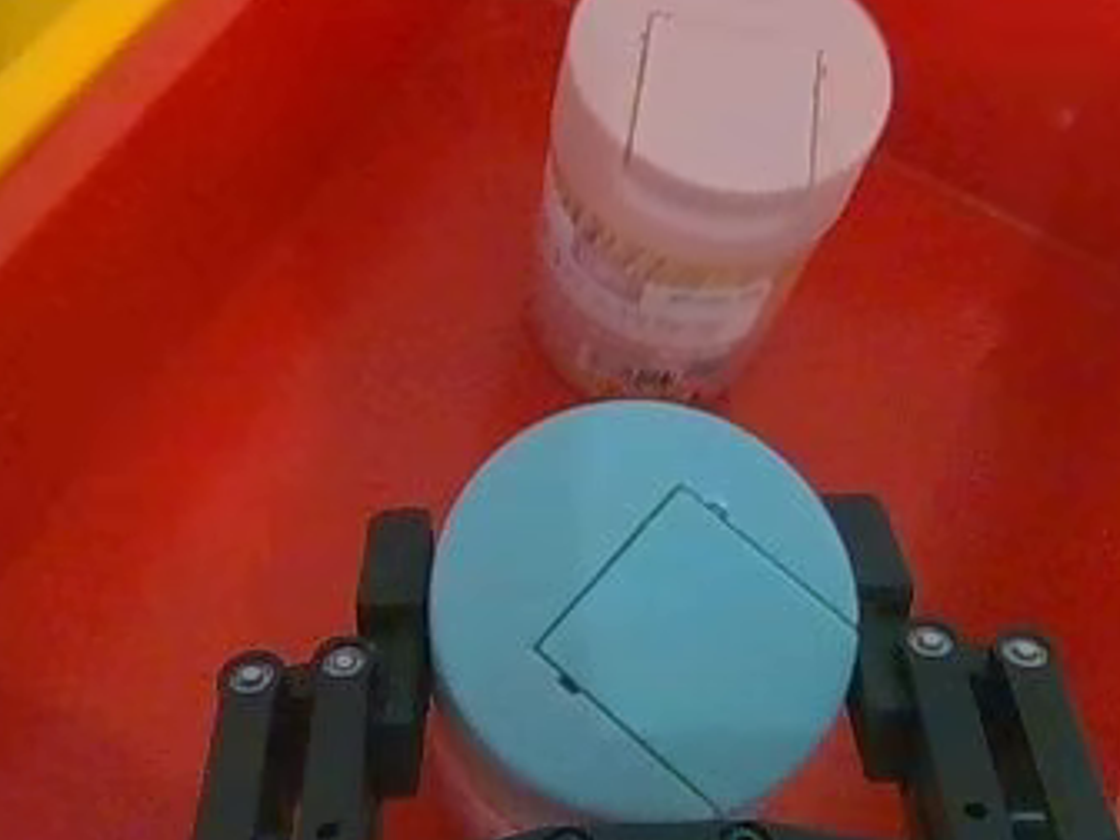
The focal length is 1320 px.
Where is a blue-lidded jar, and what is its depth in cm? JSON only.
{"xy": [658, 671], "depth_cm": 13.8}
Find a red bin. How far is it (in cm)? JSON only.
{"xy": [1071, 128], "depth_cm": 25.9}
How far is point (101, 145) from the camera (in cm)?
19.0
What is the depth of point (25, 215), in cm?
18.2
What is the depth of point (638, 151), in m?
0.19
